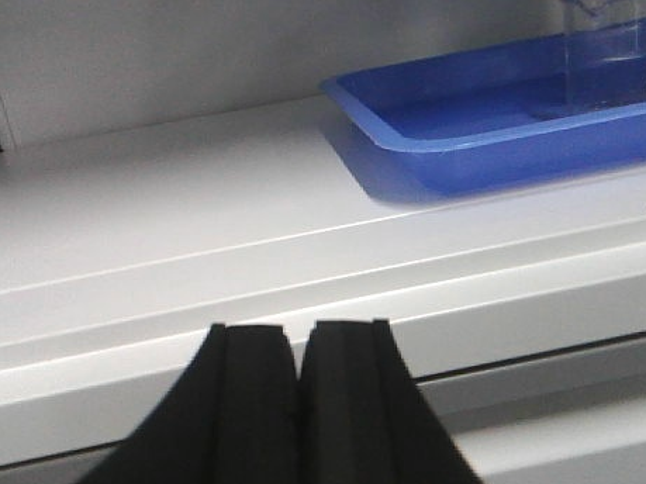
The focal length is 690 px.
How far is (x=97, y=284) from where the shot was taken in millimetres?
298

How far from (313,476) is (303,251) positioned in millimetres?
221

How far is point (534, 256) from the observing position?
26.9 cm

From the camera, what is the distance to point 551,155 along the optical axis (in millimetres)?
317

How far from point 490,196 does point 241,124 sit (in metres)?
0.301

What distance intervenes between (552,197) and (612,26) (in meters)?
0.131

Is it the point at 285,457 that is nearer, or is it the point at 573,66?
the point at 285,457

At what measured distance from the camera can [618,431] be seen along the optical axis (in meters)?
0.273

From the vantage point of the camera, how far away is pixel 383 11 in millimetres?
634

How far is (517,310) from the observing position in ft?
0.822

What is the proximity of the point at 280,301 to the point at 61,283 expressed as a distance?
10.8 cm

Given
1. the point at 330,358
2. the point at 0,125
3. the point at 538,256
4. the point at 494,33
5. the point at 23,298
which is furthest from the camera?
the point at 494,33

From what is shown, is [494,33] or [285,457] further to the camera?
[494,33]

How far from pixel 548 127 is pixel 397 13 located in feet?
1.209

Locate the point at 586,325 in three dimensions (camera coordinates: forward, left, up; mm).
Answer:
(256, -93, -29)

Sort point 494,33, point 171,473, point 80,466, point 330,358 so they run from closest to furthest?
point 171,473
point 330,358
point 80,466
point 494,33

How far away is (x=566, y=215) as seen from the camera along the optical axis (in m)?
0.288

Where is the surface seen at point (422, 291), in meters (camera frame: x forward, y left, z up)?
(0.262, -0.037, -0.018)

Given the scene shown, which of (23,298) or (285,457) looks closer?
(285,457)

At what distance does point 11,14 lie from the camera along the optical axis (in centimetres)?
58.2

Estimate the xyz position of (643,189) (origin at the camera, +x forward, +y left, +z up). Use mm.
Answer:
(304, -137, 23)

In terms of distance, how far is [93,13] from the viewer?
23.34 inches

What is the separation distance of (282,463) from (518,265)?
203mm
